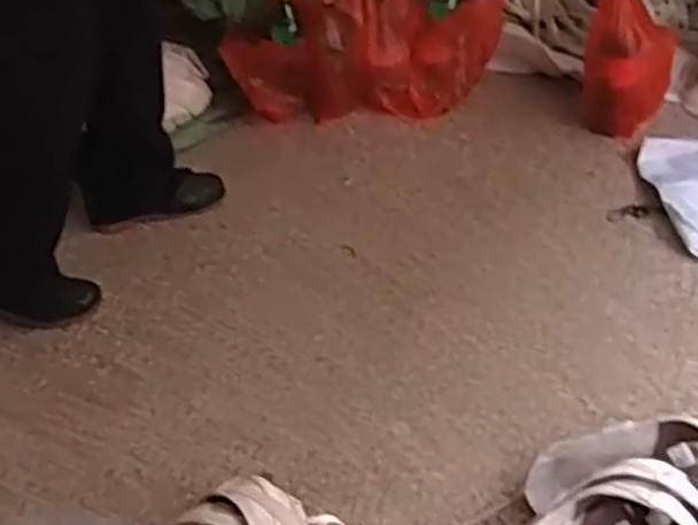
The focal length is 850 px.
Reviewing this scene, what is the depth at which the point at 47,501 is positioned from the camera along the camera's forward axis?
102.2cm

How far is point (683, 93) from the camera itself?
5.433 feet

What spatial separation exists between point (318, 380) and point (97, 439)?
295mm

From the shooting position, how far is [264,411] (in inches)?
43.66

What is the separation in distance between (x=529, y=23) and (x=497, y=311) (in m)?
0.851

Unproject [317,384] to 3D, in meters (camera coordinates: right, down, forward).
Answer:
(-0.042, 0.163, 1.140)

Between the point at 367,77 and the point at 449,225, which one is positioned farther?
the point at 367,77

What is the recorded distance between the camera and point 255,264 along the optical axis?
1.362 meters

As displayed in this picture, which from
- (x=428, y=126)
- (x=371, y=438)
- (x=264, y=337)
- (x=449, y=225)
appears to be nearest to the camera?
(x=371, y=438)

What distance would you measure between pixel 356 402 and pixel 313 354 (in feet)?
0.362

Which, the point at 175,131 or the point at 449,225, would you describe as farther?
the point at 175,131

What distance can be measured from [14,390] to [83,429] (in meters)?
0.131

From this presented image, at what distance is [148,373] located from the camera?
3.876ft

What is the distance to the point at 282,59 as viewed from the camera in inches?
66.33

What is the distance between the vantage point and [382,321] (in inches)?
48.54

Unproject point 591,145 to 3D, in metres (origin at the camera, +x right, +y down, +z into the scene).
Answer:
(0.444, -0.214, 1.546)

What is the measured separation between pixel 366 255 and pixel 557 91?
26.07 inches

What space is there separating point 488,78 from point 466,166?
34.6cm

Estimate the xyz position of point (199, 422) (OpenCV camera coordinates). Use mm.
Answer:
(-194, 207, 1110)

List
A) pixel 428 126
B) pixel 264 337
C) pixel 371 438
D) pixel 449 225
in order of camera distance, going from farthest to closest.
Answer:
pixel 428 126 > pixel 449 225 > pixel 264 337 > pixel 371 438

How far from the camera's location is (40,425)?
1.130 metres

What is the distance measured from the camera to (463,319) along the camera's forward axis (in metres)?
1.220
